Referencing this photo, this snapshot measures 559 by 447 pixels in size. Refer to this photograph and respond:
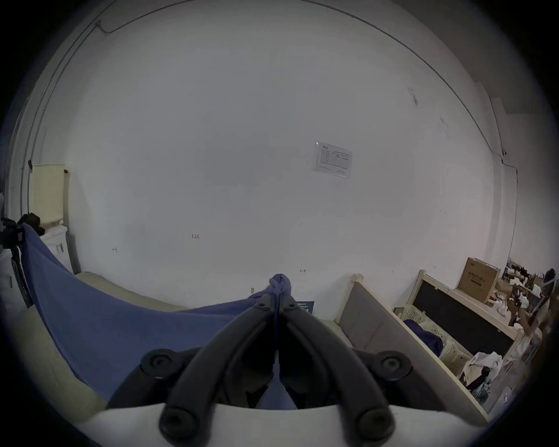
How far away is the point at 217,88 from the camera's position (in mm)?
646

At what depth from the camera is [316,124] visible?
2.520ft

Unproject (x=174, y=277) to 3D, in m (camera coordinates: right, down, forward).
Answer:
(-0.609, 0.313, 0.805)

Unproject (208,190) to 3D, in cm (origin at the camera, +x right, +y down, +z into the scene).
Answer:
(-35.2, -16.6, 75.7)

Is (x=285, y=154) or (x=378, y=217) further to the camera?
(x=378, y=217)

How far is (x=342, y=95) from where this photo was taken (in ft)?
2.451

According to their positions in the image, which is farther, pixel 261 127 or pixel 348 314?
pixel 348 314

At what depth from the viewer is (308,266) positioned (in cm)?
91.3

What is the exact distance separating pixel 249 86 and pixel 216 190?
0.590 m

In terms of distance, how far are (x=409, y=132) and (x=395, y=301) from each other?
1.385m

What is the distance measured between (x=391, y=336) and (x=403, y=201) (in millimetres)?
869

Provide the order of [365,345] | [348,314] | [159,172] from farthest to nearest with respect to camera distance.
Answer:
[348,314] > [159,172] > [365,345]

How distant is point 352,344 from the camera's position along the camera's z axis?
689 millimetres

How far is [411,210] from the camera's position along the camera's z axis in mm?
962

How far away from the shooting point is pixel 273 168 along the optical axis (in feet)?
2.579

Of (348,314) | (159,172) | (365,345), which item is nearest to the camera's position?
(365,345)

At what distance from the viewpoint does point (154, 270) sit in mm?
777

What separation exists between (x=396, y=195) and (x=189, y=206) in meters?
1.254

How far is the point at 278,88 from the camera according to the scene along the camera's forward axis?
0.698 metres

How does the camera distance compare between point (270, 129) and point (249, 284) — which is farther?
point (249, 284)

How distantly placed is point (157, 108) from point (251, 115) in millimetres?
560

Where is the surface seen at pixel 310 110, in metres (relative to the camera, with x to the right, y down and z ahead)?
(0.165, -0.609, 0.748)

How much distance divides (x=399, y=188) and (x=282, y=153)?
0.813m
